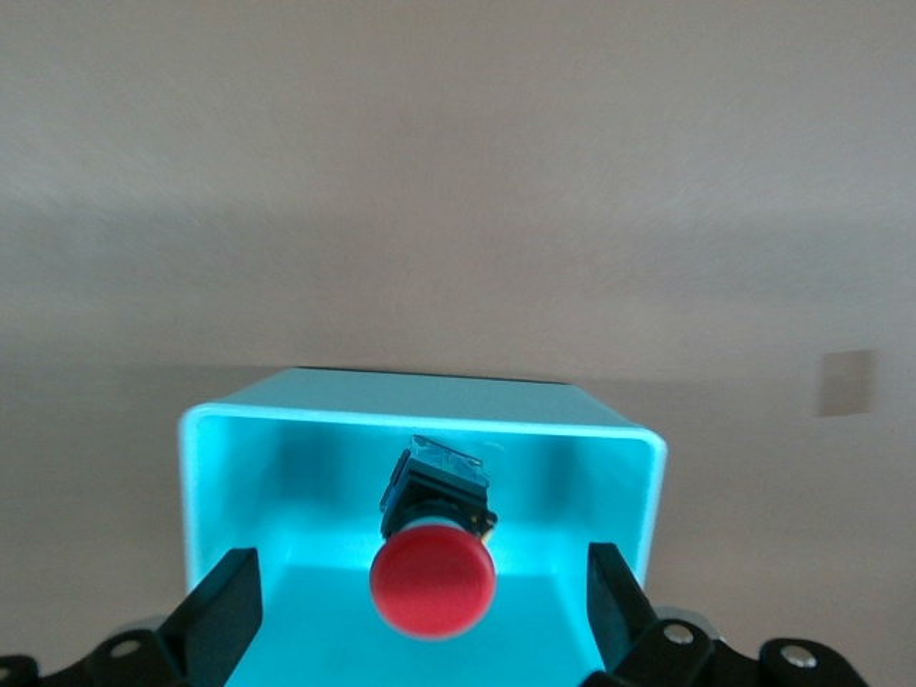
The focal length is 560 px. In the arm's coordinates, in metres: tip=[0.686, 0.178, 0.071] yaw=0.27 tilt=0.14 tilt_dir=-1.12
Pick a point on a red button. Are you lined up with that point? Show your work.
Red button: at (434, 576)
Going straight down, the gripper lands at: (427, 559)
Offset right in the image ~ 0.003 m
Offset up in the image ~ 0.011 m, after correcting for the viewing angle (in raw pixels, the point is below the landing spot)
Image right, in the arm's axes = (cos(yaw), sin(yaw)) = (cos(0.27), sin(0.27)) = (0.964, 0.267)
Image up, in the arm's axes = (-sin(yaw), cos(yaw)) = (-0.267, 0.964)
Move = offset right * image right + offset up * image up = 0.003 * (0.964, 0.267) + 0.011 * (-0.267, 0.964) = (0.000, 0.011) m
Goal = tip + move = (0.686, 0.178) + (0.000, 0.011) = (0.686, 0.189) m
Distance to move = sqrt(0.000**2 + 0.011**2) = 0.011 m
Lined up (within 0.02 m)? 0.011 < 0.02, so yes
